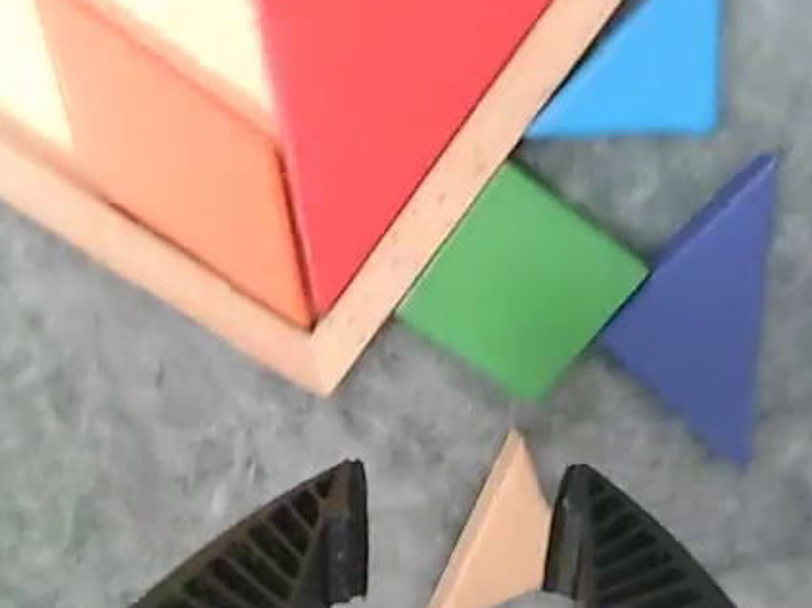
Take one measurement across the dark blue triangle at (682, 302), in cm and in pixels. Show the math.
True span ≈ 2.8 cm
Edge pixels: (630, 298), (762, 310)
Span in pixels = √((762 − 630)² + (310 − 298)²) = 133 px
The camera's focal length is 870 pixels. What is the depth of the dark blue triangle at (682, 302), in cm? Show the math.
Distance from the camera = focal length × true span ÷ span in pixels = 870 × 2.8 ÷ 133 = 18.3 cm
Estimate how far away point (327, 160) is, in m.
0.159
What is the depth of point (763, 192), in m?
0.169
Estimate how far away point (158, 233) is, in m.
0.163
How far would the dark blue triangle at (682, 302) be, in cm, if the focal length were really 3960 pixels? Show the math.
Distance from the camera = focal length × true span ÷ span in pixels = 3960 × 2.8 ÷ 133 = 83.4 cm
